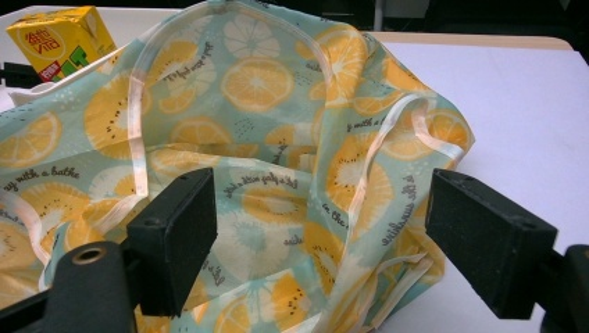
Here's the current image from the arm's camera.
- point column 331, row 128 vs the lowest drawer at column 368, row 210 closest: Not found.
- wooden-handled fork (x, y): No wooden-handled fork in this image.
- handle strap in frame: Yes.
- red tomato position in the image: Red tomato not found.
